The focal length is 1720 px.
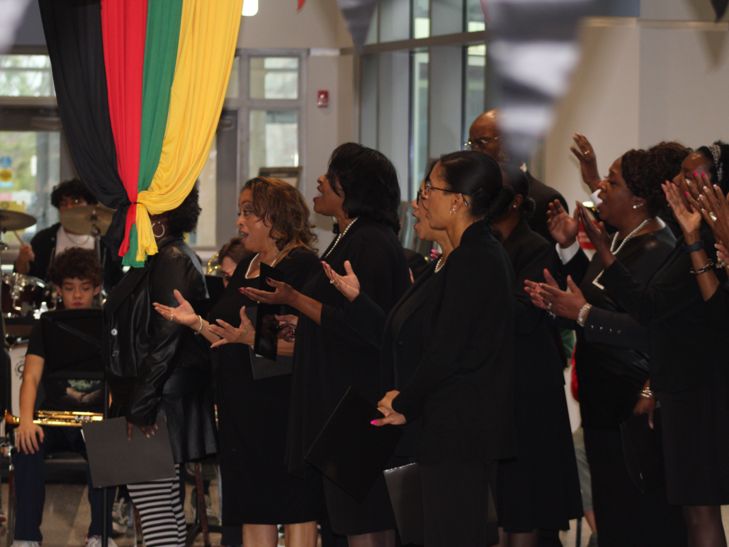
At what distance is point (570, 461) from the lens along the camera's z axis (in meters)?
6.23

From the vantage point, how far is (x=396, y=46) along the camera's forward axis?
16390 mm

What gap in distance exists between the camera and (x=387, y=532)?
570 cm

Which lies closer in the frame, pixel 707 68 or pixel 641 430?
pixel 641 430

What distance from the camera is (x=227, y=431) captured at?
20.9 ft

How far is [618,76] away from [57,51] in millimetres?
7365

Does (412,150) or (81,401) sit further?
(412,150)

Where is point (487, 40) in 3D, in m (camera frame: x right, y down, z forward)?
(1.06, -2.01, 14.86)

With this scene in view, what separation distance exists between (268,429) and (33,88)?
1378cm

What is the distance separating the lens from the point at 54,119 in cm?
1962

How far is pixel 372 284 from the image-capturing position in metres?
5.66

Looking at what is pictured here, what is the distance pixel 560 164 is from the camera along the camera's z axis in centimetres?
1322

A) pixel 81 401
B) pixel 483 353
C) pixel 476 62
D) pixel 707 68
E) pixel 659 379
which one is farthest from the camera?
pixel 476 62

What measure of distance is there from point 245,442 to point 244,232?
2.56 feet

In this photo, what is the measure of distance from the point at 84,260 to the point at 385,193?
3.28 metres

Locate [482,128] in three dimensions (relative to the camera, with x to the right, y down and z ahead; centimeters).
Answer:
(52, -64, 758)

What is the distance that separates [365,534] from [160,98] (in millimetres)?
1712

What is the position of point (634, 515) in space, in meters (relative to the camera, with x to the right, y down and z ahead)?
(1.02, 0.92, 6.51)

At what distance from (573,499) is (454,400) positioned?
177cm

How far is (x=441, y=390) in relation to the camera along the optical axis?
4699 millimetres

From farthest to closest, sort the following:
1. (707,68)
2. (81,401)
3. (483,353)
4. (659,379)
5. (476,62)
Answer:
(476,62) → (707,68) → (81,401) → (659,379) → (483,353)

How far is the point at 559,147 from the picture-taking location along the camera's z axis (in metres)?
13.2
